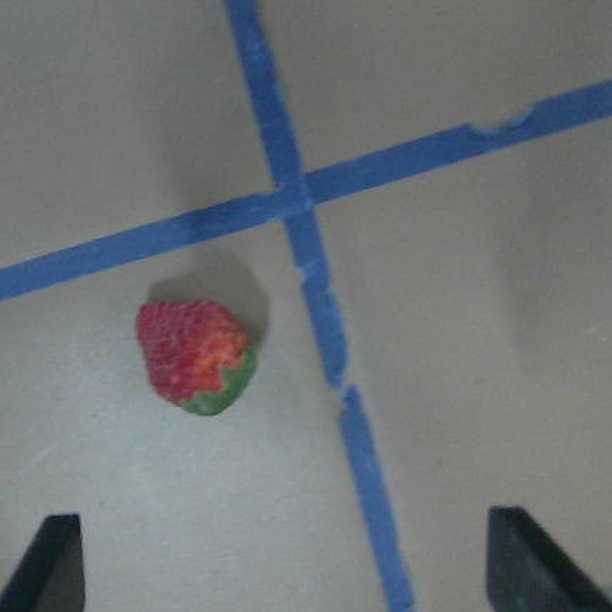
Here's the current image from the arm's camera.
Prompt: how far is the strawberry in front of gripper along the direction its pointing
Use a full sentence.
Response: To be level with the strawberry, the gripper must still advance 30 mm.

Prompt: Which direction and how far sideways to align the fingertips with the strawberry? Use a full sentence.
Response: The TCP must translate sideways to align with the strawberry, by 20 mm to the left.

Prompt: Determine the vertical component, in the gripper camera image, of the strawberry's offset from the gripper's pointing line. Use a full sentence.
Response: The end-effector-frame vertical offset from the gripper line to the strawberry comes out to 34 mm up.

